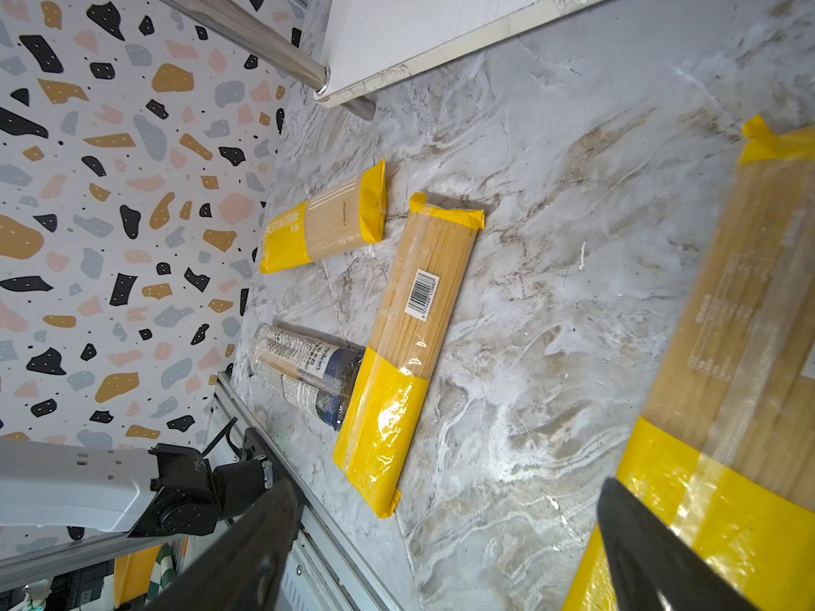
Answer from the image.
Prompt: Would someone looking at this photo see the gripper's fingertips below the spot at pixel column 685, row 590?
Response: no

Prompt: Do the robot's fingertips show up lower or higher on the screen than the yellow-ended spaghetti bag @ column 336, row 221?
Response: lower

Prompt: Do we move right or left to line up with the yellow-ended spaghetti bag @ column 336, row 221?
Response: left

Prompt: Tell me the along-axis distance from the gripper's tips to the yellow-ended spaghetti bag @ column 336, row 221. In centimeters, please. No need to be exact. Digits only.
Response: 35

